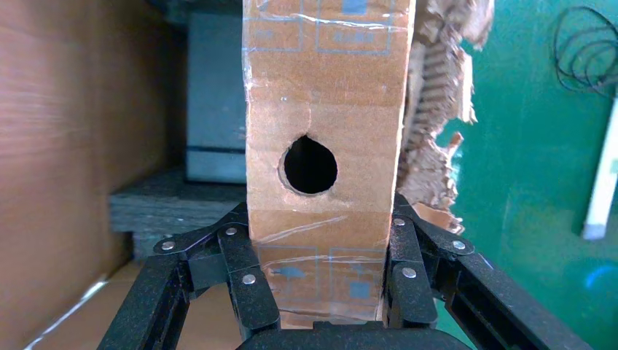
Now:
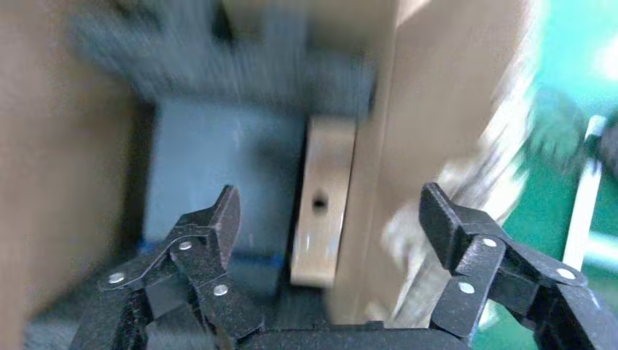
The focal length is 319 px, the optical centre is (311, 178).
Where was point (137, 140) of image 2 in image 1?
[179, 64]
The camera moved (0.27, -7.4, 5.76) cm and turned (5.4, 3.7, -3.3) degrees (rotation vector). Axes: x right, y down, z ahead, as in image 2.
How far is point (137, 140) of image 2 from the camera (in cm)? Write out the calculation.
Same point in image 1: (179, 64)
Lens distortion: small
With the camera's turn undone = (179, 64) rotated by (-5.4, -3.7, 3.3) degrees = (165, 86)
Shift in y = 86 − 140 = -54 px
Pixels from centre = 86 − 178 = -92 px
Depth = (focal length × move down − pixels from centre × move ahead) ÷ shift = (319 × (-7.4) − (-92) × 5.76) ÷ (-54) = (-2360.6 − (-529.92)) ÷ (-54) = -1830.68 ÷ (-54) = 33.9 cm
